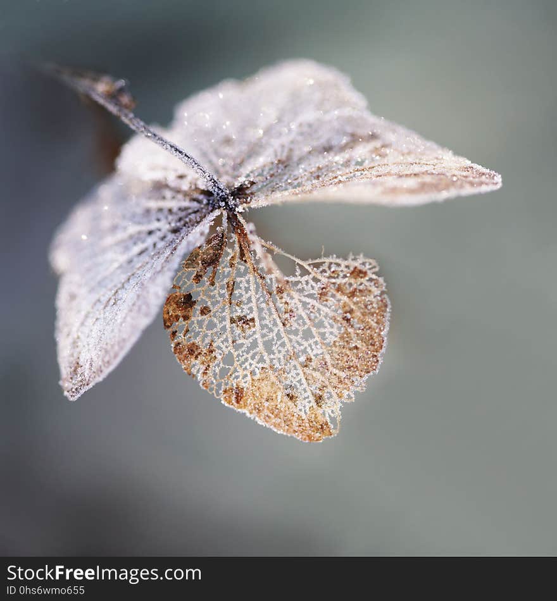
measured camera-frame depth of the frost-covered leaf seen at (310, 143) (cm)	4.4
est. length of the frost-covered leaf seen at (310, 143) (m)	0.022
